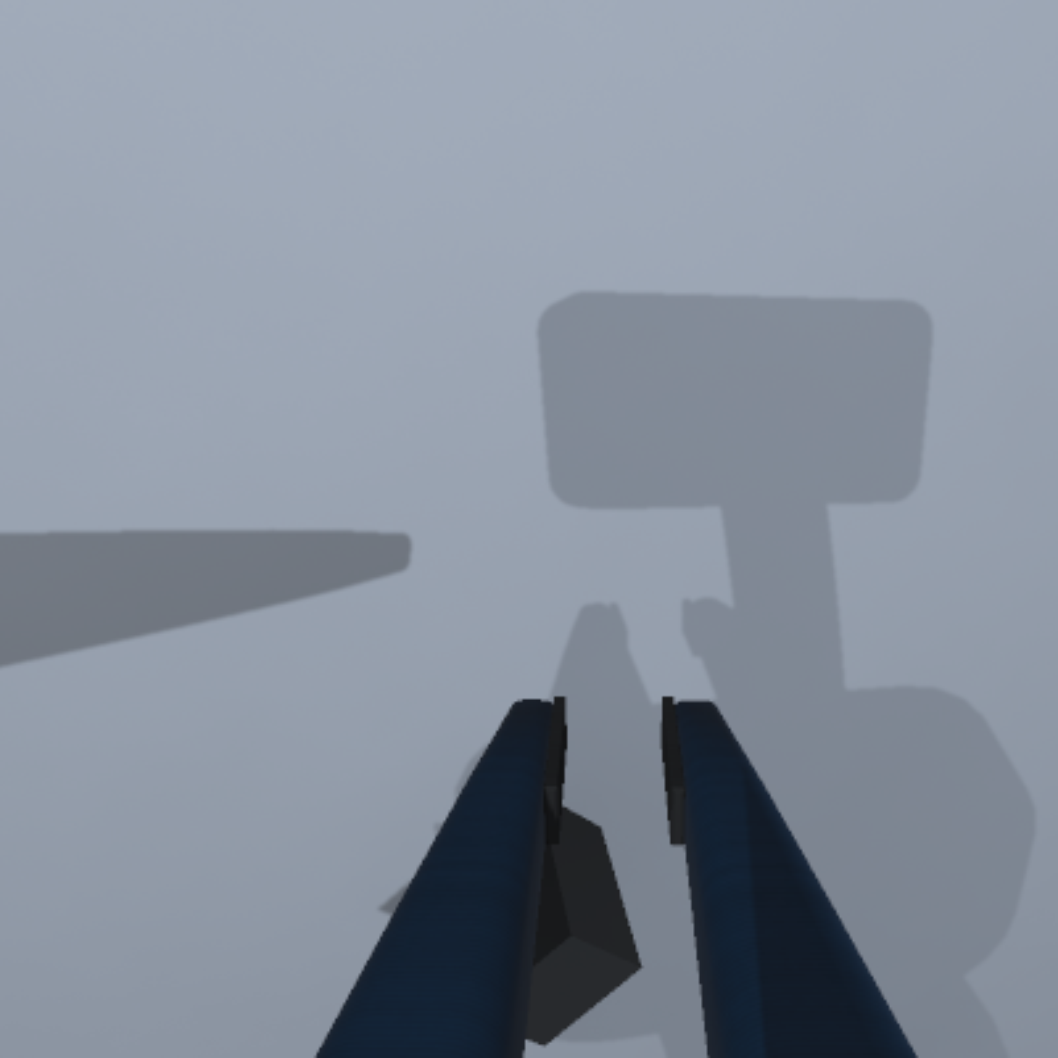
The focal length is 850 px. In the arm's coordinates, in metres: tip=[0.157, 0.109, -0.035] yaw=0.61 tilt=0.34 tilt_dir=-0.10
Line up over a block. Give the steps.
Block: pixel (576, 932)
Spot straight below the gripper: (528, 476)
Error right in the image ≈ 0.000 m
Error up in the image ≈ -0.089 m
Image right, in the arm's axes = (cos(yaw), sin(yaw)) = (cos(0.61), sin(0.61)) = (0.820, 0.573)
Image up, in the arm's axes = (-sin(yaw), cos(yaw)) = (-0.573, 0.820)
Move = error right × image right + error up × image up = 0.000 × (0.820, 0.573) + (-0.089) × (-0.573, 0.820) = (0.051, -0.073) m
Goal = tip + move = (0.157, 0.109) + (0.051, -0.073) = (0.208, 0.036) m
Length of the move = √(0.051² + (-0.073)²) = 0.089 m
Lined up already (within 0.02 m)? 0.089 ≥ 0.02, so no
